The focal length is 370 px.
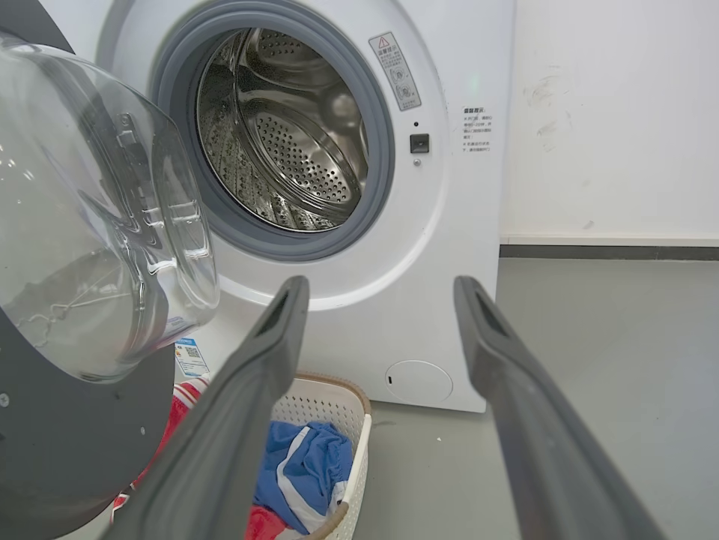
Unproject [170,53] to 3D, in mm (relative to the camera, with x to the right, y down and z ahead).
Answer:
(-236, -269, 461)

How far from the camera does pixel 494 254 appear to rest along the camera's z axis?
464mm

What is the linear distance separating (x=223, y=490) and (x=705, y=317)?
1069mm

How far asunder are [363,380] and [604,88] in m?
0.841

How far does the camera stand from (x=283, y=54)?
0.767 meters

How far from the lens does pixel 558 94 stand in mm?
846

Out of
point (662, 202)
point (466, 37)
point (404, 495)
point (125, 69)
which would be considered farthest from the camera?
point (662, 202)

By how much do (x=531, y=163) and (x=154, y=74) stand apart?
33.37 inches

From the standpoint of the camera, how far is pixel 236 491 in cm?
6.6

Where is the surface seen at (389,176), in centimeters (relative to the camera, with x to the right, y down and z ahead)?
(3.8, -11.9, 47.1)

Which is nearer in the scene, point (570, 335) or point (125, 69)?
point (125, 69)

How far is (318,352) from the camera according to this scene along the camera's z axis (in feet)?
2.101

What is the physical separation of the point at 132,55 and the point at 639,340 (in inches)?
39.96

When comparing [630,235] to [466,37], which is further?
[630,235]

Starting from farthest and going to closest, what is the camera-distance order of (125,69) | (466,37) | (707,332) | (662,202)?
(662,202)
(707,332)
(125,69)
(466,37)

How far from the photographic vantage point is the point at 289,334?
3.71 inches

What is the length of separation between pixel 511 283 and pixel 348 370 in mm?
559

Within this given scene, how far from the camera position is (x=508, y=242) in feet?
3.465

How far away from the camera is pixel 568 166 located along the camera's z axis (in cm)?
92.2

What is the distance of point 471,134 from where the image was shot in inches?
15.59

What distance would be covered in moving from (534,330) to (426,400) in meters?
0.343

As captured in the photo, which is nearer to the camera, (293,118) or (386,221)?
(386,221)

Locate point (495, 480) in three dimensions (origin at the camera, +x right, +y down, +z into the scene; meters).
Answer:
(0.207, 0.322, 0.558)
